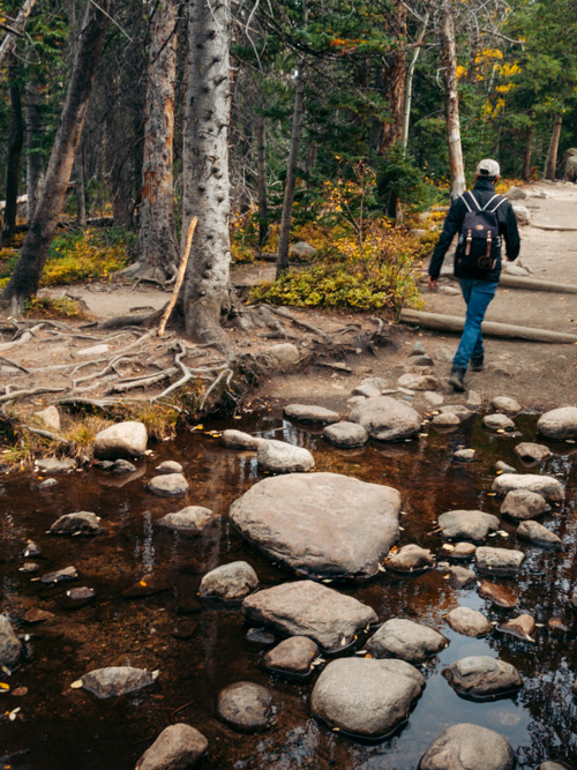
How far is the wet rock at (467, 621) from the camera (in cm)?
424.2
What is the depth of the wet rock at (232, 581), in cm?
446.5
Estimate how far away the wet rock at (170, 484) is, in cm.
602.3
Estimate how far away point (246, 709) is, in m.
3.402
